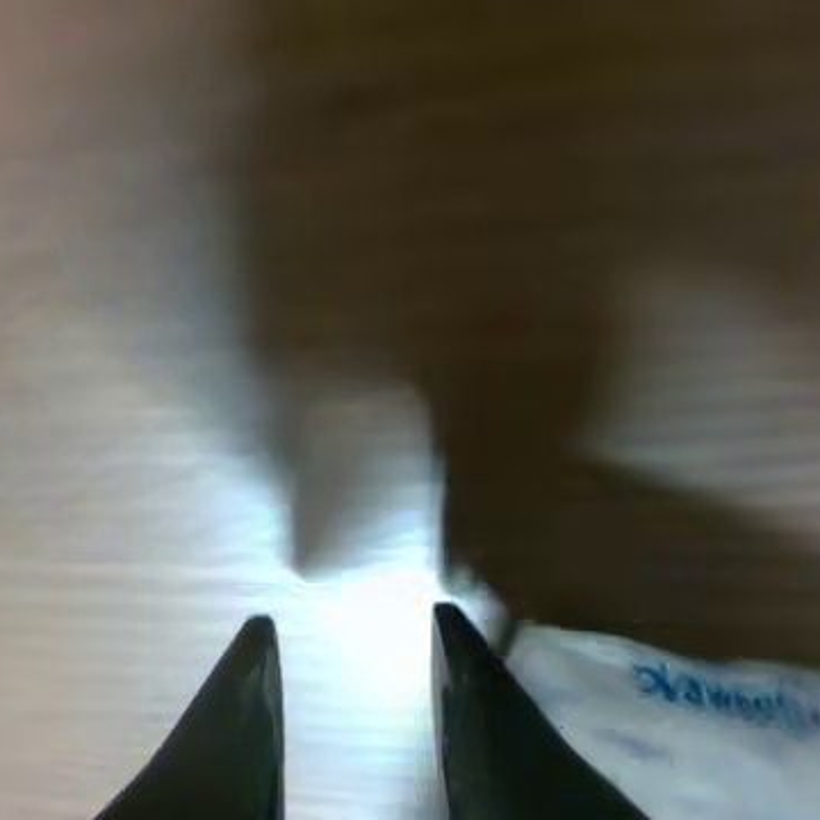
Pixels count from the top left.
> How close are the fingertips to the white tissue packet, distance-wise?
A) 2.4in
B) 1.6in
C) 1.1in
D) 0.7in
A
